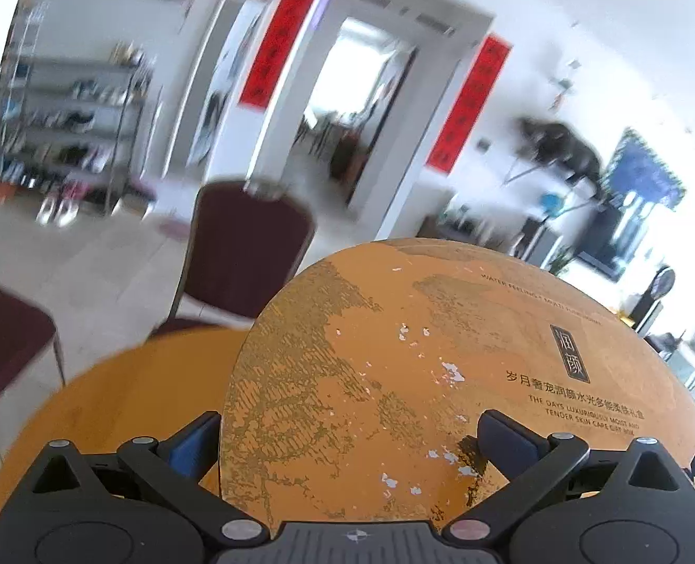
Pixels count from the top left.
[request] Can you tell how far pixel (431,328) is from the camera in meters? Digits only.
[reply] 0.17
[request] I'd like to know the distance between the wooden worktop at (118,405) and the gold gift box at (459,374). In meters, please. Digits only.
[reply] 0.51
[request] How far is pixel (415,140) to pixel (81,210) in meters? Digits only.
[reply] 2.43
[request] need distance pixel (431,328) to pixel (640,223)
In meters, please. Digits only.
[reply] 3.46
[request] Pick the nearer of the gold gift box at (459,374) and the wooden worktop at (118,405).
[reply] gold gift box
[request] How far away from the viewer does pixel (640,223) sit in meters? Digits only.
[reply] 2.57
